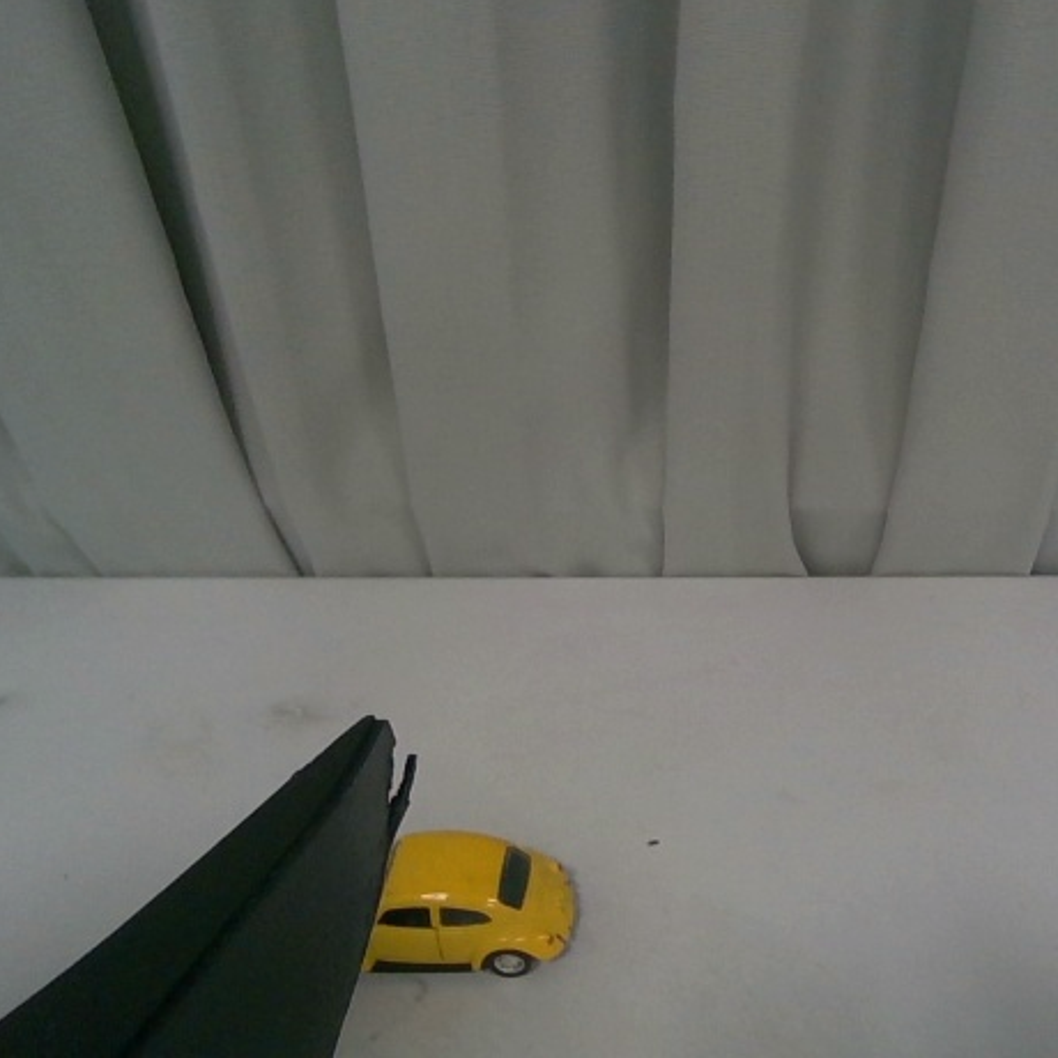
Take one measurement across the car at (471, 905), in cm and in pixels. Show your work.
Actual size ≈ 5.1 cm
Opposite edges: (469, 968), (474, 832)
Apparent size = √((474 - 469)² + (968 - 832)²) = 136 px
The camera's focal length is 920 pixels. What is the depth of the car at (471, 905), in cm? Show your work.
Depth = focal length × actual size / apparent size = 920 × 5.1 / 136 = 34.5 cm
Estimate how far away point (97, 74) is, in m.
0.406
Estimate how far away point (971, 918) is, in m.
0.375
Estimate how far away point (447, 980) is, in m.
0.355
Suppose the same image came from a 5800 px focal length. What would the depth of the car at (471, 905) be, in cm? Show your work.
Depth = focal length × actual size / apparent size = 5800 × 5.1 / 136 = 217.5 cm
